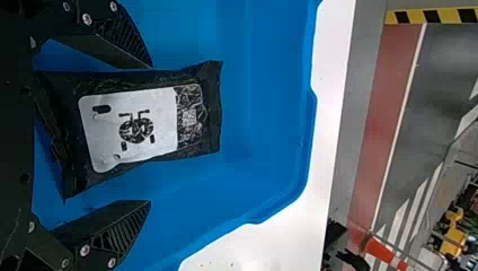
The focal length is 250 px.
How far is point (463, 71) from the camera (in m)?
4.085
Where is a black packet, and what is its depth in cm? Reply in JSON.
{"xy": [194, 81], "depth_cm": 20.8}
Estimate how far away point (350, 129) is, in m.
2.145
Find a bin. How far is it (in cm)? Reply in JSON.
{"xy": [213, 193], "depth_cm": 26.0}
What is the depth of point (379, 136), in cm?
270.0
